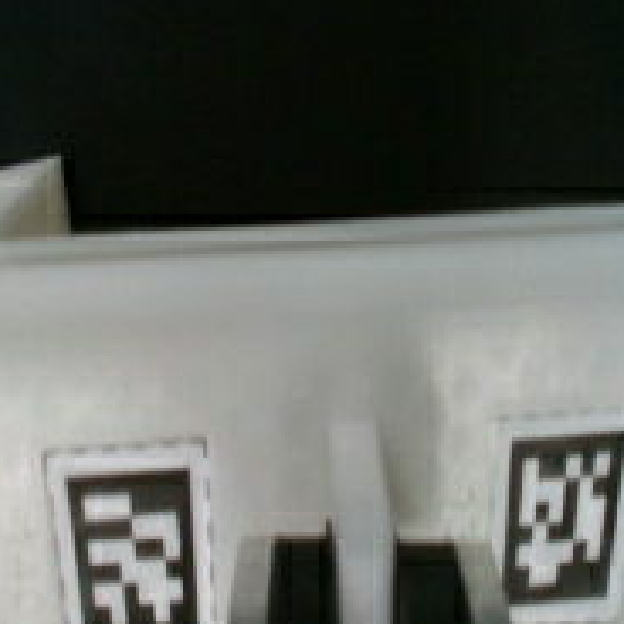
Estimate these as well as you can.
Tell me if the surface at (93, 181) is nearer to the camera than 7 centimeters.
No.
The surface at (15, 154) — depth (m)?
0.138 meters.
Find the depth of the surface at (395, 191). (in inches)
6.0 inches.
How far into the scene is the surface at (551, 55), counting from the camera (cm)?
15.1 centimeters.
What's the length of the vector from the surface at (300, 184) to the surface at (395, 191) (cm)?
2.7 centimeters.
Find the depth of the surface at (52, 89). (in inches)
5.4 inches.
